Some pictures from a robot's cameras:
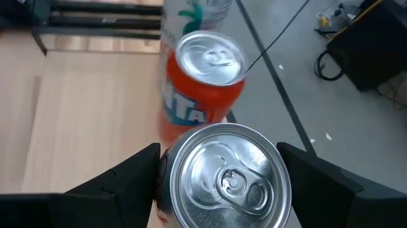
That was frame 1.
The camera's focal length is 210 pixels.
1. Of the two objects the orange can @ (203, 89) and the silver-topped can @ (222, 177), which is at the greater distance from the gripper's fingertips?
orange can
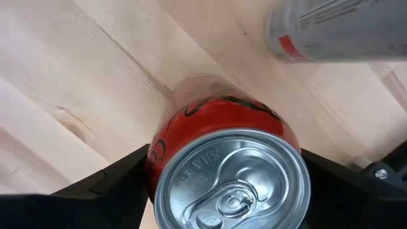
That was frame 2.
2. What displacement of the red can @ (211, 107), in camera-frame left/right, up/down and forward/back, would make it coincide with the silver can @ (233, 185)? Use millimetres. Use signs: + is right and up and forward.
[7, -27, -6]
